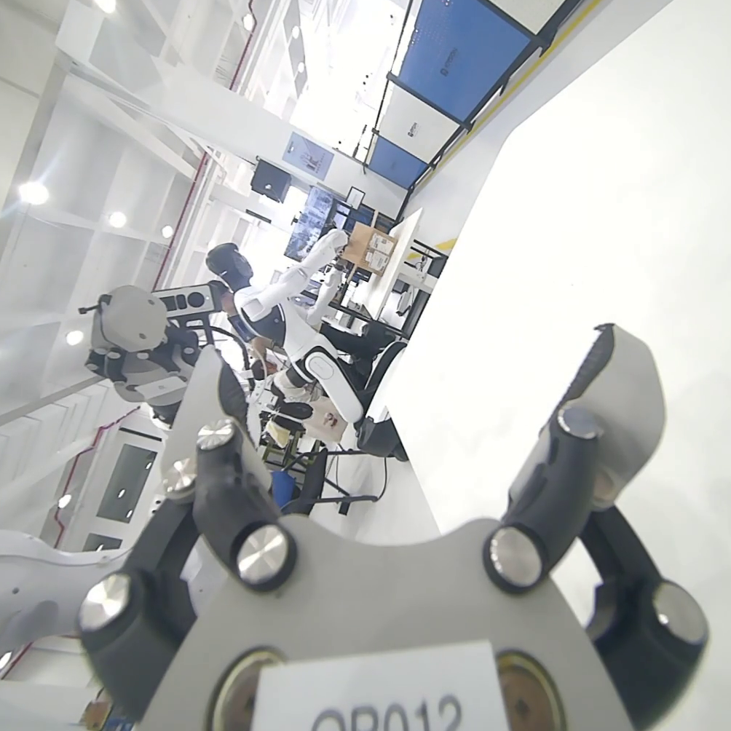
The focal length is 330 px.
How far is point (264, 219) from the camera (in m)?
5.163
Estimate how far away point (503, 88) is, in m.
2.929
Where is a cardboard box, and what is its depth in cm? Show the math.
Location: (370, 248)
Endpoints: (361, 268), (377, 229)
Size in pixels = √((377 - 361)² + (268 - 229)²) = 42 px
Actual size ≈ 23.4 cm
Depth = focal length · actual size / size in pixels = 330 · 23.4 / 42 = 183.9 cm
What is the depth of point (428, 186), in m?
4.483
